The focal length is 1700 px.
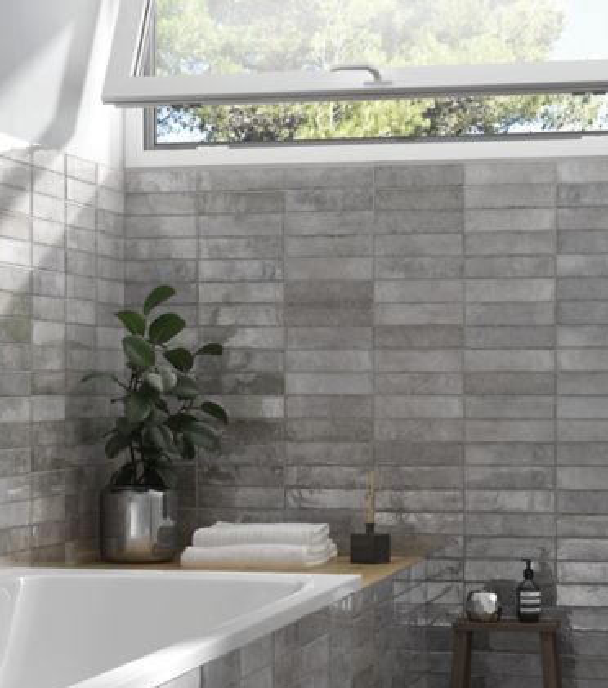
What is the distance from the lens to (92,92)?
15.9 ft

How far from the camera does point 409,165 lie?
491 cm

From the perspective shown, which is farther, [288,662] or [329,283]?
[329,283]

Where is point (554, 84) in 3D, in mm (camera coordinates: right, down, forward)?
(693, -718, 4725)

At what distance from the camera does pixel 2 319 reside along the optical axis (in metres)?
4.22

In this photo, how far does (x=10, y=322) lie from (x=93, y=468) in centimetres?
72

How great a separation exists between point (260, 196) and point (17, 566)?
1.35 metres

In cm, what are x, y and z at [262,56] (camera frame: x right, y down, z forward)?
(-12, -83, 491)

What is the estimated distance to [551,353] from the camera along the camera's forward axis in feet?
15.7

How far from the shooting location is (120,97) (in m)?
4.82

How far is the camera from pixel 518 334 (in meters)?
4.82

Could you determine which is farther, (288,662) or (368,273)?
(368,273)

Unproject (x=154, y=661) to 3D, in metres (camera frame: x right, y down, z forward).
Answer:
(-0.24, 0.51, 2.73)

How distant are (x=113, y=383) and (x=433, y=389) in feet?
3.06

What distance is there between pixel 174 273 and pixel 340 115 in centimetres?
68

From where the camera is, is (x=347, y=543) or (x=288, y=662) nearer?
(x=288, y=662)

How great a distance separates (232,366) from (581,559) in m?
1.15

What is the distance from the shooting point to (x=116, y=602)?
4.16 metres

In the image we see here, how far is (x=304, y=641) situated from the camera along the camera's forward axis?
3.59 metres

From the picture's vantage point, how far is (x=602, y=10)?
187 inches

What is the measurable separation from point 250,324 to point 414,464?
632 mm
